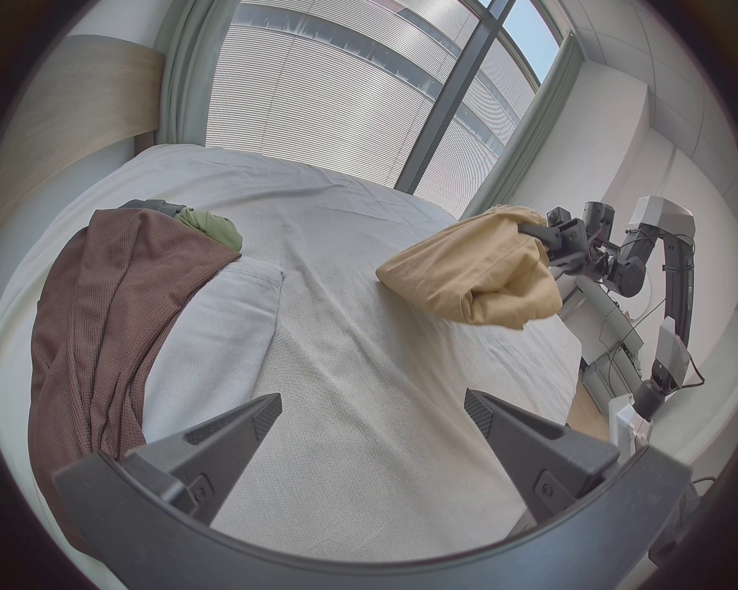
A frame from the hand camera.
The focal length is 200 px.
between the surface at [338, 300] and the surface at [420, 219] which is further from camera
Reply in plain English. It would be the surface at [420, 219].
Does the surface at [339, 263] fall at a range of less than 20 centimetres from the camera? no
So how far away from us is the surface at [233, 229] in this picture? Reply in plain English. 25.9 centimetres or so.
What's the z-distance of the surface at [207, 227] from the camera? Reply in plain English. About 22.9 centimetres from the camera.
